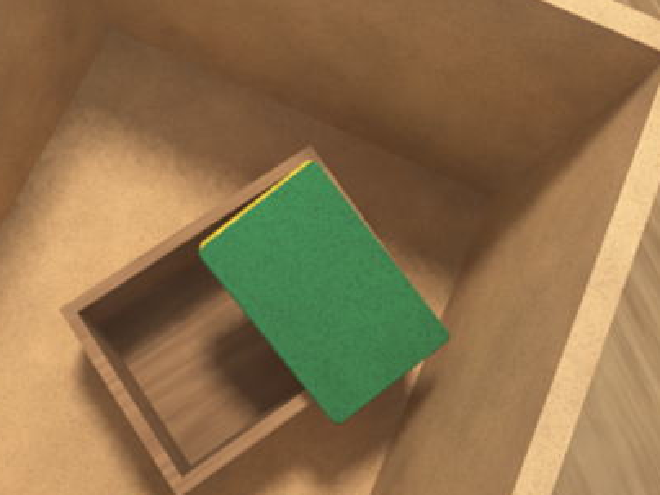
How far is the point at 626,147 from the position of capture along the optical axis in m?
0.309

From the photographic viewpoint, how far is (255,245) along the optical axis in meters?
0.377

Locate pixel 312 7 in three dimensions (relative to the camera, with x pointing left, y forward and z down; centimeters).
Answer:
(0.9, 37.9, -11.9)

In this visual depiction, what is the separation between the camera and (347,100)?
46.6cm

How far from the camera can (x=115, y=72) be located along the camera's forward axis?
19.82 inches

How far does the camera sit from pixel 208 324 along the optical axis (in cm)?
47.8

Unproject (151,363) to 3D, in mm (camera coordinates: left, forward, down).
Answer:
(110, 469, 70)

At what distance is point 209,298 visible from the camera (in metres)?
0.481

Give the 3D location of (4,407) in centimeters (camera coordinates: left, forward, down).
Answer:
(19.6, 45.6, 9.6)

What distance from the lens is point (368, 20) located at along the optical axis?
1.214 ft

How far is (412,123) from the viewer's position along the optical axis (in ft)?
1.507

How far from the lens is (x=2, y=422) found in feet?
1.492
